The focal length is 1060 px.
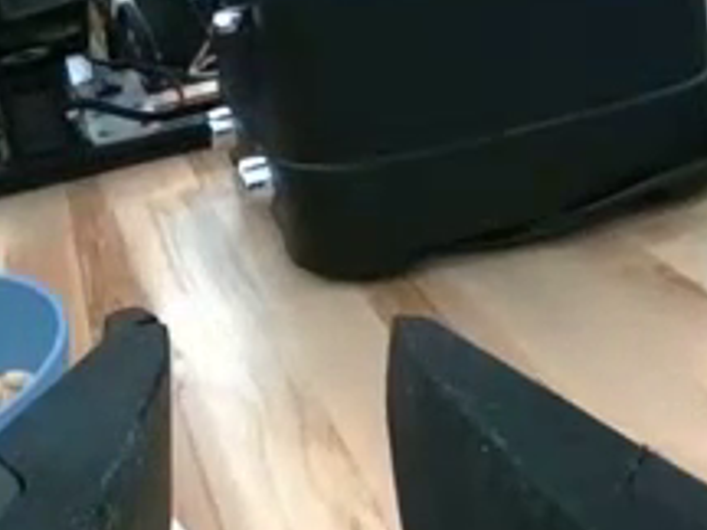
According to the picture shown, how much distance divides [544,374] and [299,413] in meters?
0.096

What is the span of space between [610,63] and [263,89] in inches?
6.29

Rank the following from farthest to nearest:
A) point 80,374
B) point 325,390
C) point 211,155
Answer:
point 211,155 > point 325,390 > point 80,374

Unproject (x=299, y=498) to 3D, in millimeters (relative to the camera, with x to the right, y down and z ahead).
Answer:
(-20, 82, 388)

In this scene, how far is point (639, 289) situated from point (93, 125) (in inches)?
16.09

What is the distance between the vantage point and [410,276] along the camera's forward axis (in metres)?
0.522

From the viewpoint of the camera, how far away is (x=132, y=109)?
0.734m

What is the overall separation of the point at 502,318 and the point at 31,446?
41.2 cm

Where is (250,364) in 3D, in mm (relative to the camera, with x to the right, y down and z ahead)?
(-46, 43, 472)

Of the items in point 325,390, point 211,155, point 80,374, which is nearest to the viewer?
point 80,374

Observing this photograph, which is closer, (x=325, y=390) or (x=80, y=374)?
(x=80, y=374)

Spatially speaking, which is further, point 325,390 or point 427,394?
point 325,390

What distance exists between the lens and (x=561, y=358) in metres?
0.446

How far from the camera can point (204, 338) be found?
49.9cm

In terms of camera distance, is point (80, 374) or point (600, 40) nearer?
point (80, 374)

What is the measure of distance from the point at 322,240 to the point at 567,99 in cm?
13.0

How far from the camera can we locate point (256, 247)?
1.898ft

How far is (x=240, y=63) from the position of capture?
55.9 cm

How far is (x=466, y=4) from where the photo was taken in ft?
1.564

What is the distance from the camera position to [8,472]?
2.79 inches

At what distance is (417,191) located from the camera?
50.6 centimetres

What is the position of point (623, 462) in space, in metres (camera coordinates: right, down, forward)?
(0.018, 0.014, 0.080)

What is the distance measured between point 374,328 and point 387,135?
8.7 cm
